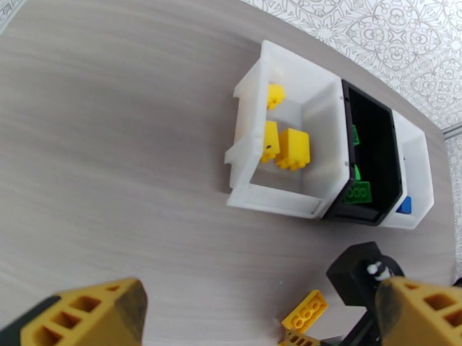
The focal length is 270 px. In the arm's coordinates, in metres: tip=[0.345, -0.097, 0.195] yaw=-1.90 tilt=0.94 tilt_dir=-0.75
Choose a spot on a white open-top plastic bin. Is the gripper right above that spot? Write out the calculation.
White open-top plastic bin: pixel (312, 109)
Spot straight below the gripper: (165, 272)
Gap right in the picture ≈ 0.171 m
Gap up in the picture ≈ 0.218 m
Picture right, in the arm's axes = (cos(yaw), sin(yaw)) = (cos(-1.90), sin(-1.90)) = (-0.323, -0.946)
Picture up, in the arm's axes = (-sin(yaw), cos(yaw)) = (0.946, -0.323)
Move = gap right * picture right + gap up * picture up = 0.171 * (-0.323, -0.946) + 0.218 * (0.946, -0.323) = (0.151, -0.232) m
Goal = tip + move = (0.345, -0.097) + (0.151, -0.232) = (0.496, -0.329) m
Distance to move = sqrt(0.151^2 + (-0.232)^2) = 0.277 m
Lined up (within 0.02 m)? 0.277 >= 0.02, so no
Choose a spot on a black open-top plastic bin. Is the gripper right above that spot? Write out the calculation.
Black open-top plastic bin: pixel (375, 152)
Spot straight below the gripper: (165, 272)
Gap right in the picture ≈ 0.290 m
Gap up in the picture ≈ 0.173 m
Picture right, in the arm's axes = (cos(yaw), sin(yaw)) = (cos(-1.90), sin(-1.90)) = (-0.323, -0.946)
Picture up, in the arm's axes = (-sin(yaw), cos(yaw)) = (0.946, -0.323)
Move = gap right * picture right + gap up * picture up = 0.290 * (-0.323, -0.946) + 0.173 * (0.946, -0.323) = (0.070, -0.330) m
Goal = tip + move = (0.345, -0.097) + (0.070, -0.330) = (0.415, -0.427) m
Distance to move = sqrt(0.070^2 + (-0.330)^2) = 0.337 m
Lined up (within 0.02 m)? 0.337 >= 0.02, so no
